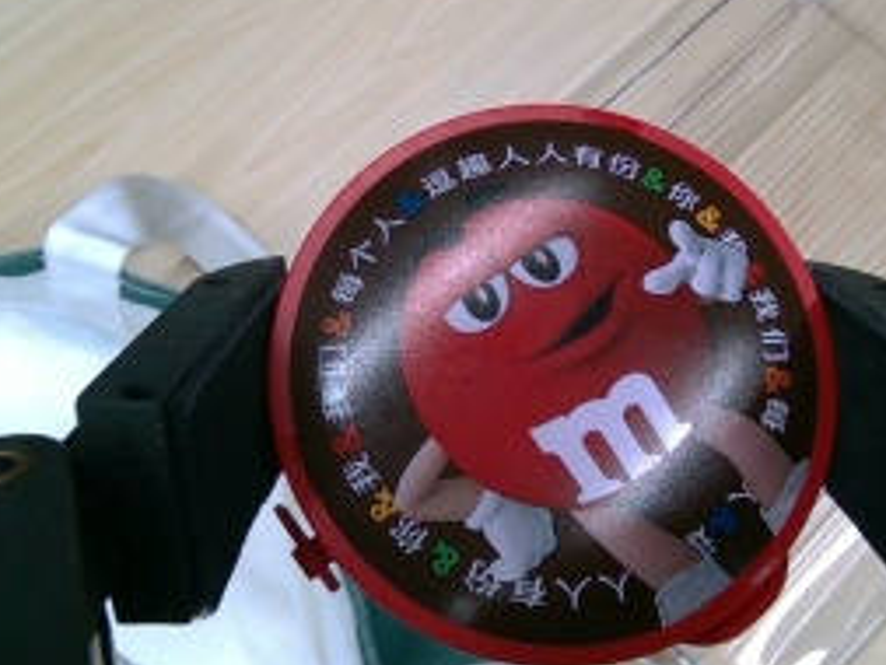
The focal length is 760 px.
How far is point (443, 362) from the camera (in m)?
0.080
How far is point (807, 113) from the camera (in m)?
0.326
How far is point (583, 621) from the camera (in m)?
0.075
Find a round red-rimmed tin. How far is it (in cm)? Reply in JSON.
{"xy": [555, 421], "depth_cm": 7.9}
